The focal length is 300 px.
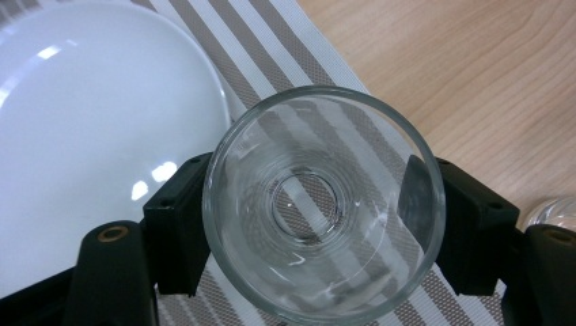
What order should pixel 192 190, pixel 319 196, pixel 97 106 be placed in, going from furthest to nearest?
pixel 97 106, pixel 319 196, pixel 192 190

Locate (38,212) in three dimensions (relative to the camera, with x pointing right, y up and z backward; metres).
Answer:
(-0.163, -0.032, -0.191)

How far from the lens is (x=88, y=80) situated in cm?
20.2

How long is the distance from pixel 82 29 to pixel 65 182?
0.347ft

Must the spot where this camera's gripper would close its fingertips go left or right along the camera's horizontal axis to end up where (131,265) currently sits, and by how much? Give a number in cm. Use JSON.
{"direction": "left", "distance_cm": 4.2}

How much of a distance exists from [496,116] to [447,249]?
146 millimetres

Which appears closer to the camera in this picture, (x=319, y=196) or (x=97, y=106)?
(x=319, y=196)

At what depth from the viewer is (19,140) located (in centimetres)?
19.9

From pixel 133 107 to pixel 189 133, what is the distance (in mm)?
45

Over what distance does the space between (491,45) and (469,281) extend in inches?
7.12

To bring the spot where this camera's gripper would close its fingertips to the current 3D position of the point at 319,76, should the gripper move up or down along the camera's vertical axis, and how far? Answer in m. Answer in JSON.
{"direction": "up", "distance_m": 0.065}

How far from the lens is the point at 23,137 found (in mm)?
199

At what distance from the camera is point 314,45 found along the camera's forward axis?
199mm

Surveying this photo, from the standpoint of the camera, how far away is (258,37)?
0.202 m

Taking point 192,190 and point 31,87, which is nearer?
point 192,190

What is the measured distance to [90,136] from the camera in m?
0.198

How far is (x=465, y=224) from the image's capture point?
0.076 meters

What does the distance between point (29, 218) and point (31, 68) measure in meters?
0.102

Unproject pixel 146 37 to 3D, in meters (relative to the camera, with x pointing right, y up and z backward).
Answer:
(-0.095, 0.085, -0.196)

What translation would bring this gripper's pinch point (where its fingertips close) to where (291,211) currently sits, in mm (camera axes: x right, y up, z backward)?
(-8, -22, -67)

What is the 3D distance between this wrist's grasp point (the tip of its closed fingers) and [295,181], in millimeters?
68

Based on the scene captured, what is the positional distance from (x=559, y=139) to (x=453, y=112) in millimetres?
65

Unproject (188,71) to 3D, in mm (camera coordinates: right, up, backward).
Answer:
(-65, 60, -190)

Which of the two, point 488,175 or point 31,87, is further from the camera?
point 31,87

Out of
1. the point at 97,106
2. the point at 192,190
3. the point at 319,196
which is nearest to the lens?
the point at 192,190

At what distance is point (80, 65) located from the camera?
0.203m

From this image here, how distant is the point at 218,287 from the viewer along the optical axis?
7.18 inches
